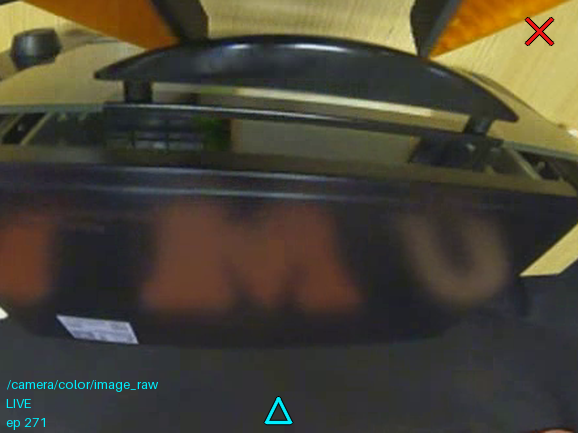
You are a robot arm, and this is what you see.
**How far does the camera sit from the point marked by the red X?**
30.9 cm

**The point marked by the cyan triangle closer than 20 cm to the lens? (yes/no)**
no

